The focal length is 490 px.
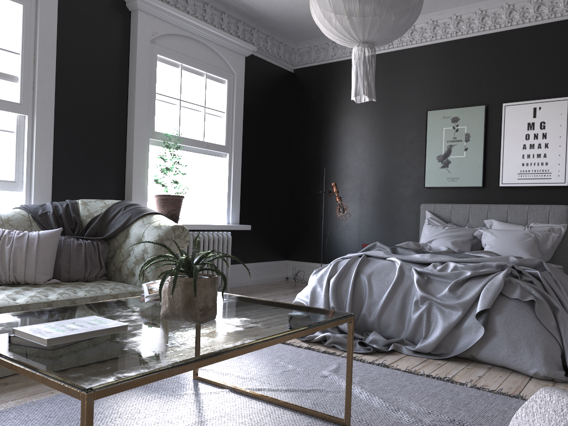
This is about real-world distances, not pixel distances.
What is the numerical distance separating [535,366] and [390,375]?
0.99m

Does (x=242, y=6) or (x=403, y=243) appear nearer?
(x=403, y=243)

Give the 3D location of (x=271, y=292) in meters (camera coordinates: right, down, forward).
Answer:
(-0.17, 0.96, 6.77)

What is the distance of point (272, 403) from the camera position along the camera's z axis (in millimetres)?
2685

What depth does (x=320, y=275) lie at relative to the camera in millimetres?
4645

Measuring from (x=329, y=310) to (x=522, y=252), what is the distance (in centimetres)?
378

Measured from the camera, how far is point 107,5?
537 cm

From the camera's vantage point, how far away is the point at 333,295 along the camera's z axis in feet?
14.1

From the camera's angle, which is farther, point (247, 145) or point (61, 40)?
point (247, 145)

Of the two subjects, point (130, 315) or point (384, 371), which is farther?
point (384, 371)

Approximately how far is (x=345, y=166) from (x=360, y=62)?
4.32 meters

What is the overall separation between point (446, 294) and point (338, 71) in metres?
4.87

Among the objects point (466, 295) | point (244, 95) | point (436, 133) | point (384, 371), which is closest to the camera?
point (384, 371)

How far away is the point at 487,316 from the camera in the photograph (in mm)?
3598

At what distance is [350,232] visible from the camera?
297 inches

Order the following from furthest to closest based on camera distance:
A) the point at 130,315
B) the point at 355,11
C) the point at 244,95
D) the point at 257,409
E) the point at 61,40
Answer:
the point at 244,95 → the point at 61,40 → the point at 355,11 → the point at 257,409 → the point at 130,315

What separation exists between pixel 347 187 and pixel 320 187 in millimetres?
493

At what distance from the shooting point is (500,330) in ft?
11.6

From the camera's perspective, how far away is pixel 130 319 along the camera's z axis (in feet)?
6.90

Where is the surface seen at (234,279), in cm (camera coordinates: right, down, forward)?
(-71, 83, 715)

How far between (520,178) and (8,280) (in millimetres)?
5637

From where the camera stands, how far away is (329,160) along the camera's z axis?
778 centimetres

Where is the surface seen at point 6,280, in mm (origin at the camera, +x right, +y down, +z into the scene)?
(-2037, 427, 3616)
